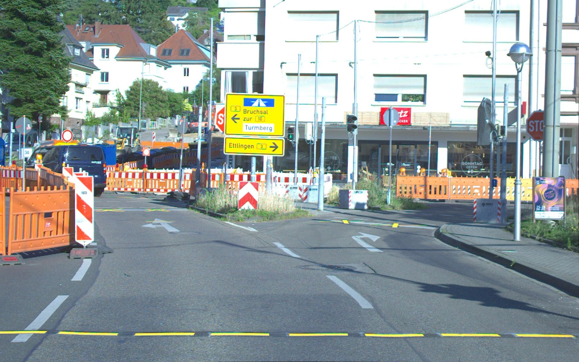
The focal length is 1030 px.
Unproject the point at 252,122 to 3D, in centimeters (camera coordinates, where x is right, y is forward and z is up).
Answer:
(-99, 2922, 154)

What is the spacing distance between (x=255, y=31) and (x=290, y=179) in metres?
9.03

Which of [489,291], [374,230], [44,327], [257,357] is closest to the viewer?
[257,357]

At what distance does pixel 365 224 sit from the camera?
84.1ft

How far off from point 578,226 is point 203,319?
470 inches

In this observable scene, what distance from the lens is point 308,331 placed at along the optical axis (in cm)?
937

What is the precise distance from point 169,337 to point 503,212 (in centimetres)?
1865

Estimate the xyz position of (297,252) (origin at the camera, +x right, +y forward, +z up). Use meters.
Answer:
(0.18, 17.68, -1.28)

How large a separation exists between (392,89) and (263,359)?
41660 mm

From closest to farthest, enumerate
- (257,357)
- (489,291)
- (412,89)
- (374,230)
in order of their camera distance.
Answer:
(257,357), (489,291), (374,230), (412,89)

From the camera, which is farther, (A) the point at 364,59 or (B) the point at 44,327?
(A) the point at 364,59

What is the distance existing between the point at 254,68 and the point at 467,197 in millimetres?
13936

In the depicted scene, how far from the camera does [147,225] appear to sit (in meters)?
24.3

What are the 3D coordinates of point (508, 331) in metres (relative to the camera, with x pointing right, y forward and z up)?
(2.04, 9.54, -1.41)

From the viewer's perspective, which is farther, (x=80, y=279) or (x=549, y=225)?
(x=549, y=225)

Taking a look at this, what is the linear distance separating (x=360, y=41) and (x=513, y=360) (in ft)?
137

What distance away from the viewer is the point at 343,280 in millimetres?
13391

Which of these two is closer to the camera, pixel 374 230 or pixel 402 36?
pixel 374 230

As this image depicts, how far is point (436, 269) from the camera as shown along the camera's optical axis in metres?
15.0

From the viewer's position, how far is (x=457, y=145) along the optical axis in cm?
5271

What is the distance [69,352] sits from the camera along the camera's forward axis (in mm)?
8262

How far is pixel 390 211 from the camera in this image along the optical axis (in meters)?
31.4

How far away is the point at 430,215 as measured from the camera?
3020cm
